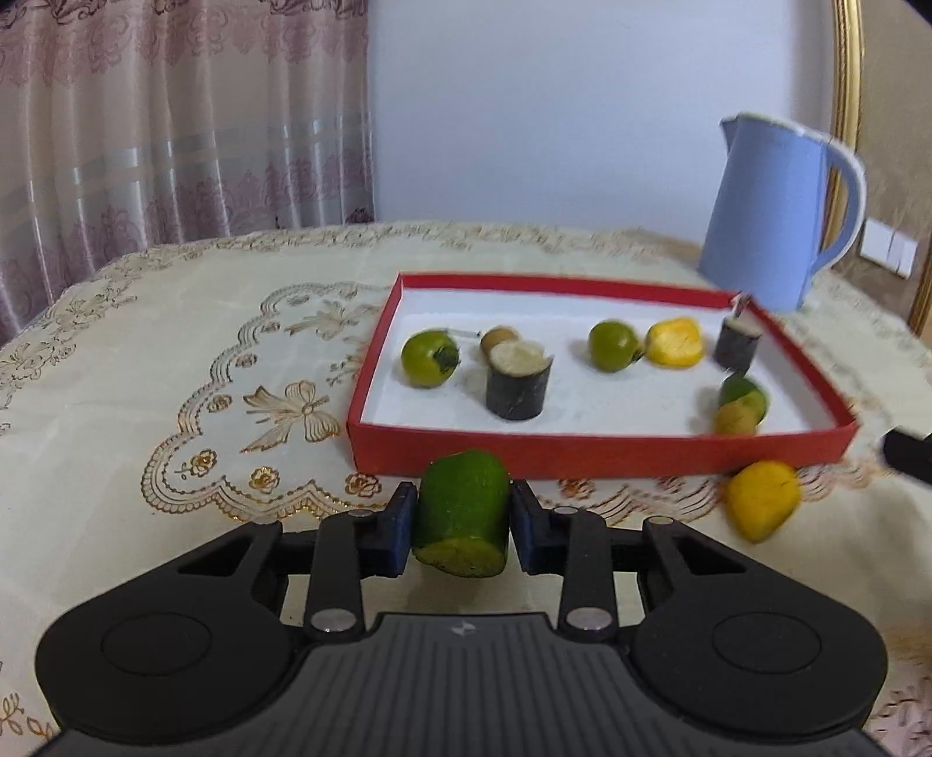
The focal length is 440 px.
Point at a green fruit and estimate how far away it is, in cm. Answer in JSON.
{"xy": [461, 513], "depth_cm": 12.1}
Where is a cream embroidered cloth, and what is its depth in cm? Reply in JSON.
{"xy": [176, 398], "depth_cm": 25.2}
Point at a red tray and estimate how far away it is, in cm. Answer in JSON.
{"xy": [458, 300], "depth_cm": 34.7}
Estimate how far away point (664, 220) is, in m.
1.054
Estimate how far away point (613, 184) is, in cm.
103.6
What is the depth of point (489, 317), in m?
0.344
